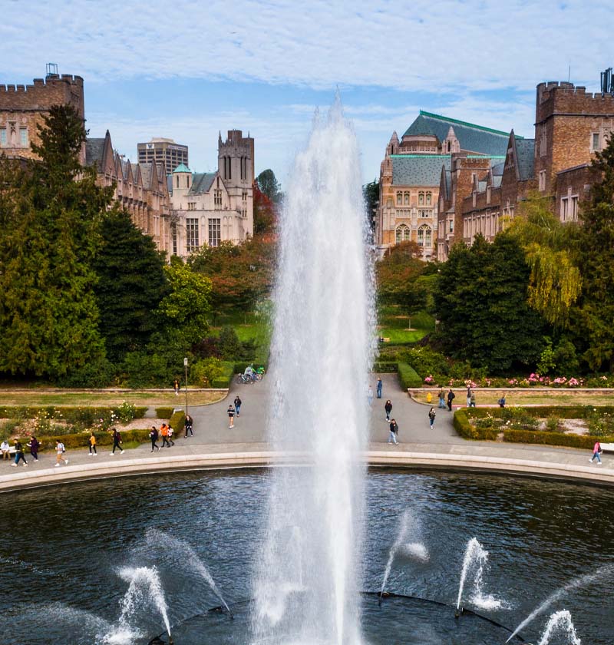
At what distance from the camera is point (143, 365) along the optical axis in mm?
41562

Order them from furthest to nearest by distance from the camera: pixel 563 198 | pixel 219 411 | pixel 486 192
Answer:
pixel 486 192 > pixel 563 198 > pixel 219 411

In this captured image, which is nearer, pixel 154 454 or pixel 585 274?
pixel 154 454

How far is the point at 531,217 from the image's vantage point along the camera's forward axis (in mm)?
48000

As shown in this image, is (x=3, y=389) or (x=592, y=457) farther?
(x=3, y=389)

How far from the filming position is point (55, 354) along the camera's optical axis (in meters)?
40.6

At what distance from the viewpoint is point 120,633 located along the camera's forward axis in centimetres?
1617

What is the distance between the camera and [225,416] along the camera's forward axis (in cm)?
3597

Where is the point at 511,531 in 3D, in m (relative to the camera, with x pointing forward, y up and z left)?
(21.69, -6.00, -5.87)

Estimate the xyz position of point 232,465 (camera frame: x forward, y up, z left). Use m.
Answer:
(27.89, -5.28, 2.73)

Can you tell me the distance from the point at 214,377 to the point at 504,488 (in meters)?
20.4

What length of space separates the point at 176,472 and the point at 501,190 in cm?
4380

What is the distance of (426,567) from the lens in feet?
64.0

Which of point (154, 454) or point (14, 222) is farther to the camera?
point (14, 222)

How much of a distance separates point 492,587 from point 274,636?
18.8 ft

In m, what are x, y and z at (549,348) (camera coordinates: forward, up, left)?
(42.75, -1.45, -13.70)

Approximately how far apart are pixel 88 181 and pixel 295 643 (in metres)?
33.4

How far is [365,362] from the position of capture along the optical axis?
2042cm

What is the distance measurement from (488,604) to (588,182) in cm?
3541

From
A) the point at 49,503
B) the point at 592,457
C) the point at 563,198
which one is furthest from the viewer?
the point at 563,198

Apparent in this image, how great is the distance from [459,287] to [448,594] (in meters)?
27.9

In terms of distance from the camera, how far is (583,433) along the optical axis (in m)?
32.2

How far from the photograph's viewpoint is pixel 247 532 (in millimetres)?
21547
